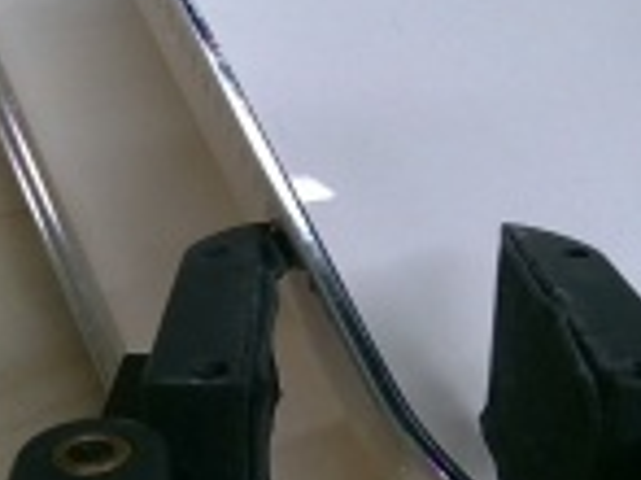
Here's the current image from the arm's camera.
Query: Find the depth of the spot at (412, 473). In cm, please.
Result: 9.4
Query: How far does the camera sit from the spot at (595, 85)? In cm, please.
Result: 16.6
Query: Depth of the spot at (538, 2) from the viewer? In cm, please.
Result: 17.1
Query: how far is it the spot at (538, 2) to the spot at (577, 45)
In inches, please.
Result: 0.4
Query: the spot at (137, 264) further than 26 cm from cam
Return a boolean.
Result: False
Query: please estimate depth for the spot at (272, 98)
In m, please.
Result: 0.129
